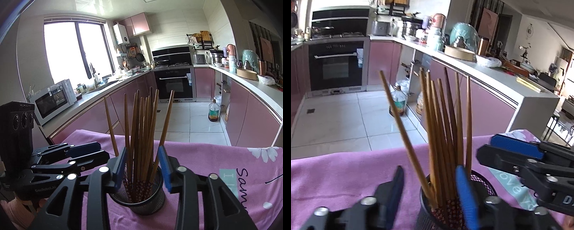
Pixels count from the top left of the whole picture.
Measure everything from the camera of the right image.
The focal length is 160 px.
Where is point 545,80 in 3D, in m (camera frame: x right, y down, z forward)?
(2.021, -0.653, 2.407)

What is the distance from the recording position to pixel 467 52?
1051 millimetres

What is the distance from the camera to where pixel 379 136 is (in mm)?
1485

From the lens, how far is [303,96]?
166.2 cm

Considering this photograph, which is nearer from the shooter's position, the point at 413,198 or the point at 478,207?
the point at 478,207

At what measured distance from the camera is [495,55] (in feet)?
8.497

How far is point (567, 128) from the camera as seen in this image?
10.081 ft

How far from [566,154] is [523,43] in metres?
5.079

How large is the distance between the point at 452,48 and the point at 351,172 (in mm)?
1028

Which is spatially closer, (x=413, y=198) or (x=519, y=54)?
(x=413, y=198)

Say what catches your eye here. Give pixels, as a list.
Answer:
- counter [529,91]

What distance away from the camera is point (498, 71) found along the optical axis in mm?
1036

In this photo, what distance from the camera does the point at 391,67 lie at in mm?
2231

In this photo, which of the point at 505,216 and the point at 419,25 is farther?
the point at 419,25

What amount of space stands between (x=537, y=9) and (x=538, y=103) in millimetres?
3881

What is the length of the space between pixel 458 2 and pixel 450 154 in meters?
1.839

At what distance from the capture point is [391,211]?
0.080m

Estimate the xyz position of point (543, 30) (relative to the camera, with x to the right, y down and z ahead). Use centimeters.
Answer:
(363.9, -287.0, 395.9)
